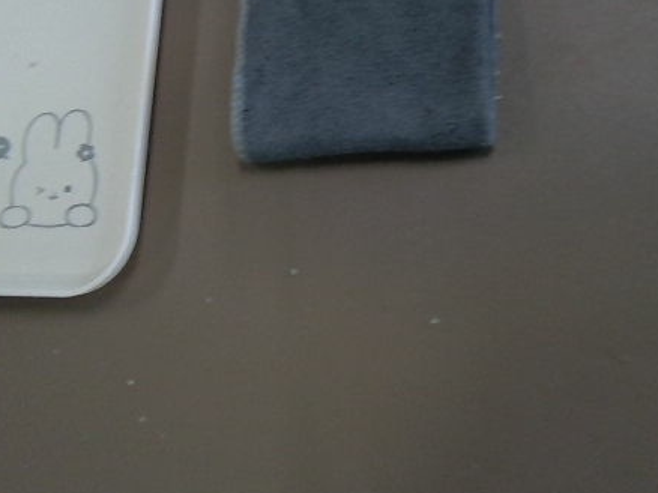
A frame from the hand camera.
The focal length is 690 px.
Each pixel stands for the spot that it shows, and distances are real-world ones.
What is the Euclidean distance between pixel 537,122 and pixel 36,245?
about 260 millimetres
Depth-wise, pixel 537,122 or pixel 63,310: which comes first?
pixel 537,122
Is pixel 131,105 at less than 520 millimetres from the camera?
yes
How far is pixel 131,86 from where the picture was taken?
about 368 millimetres
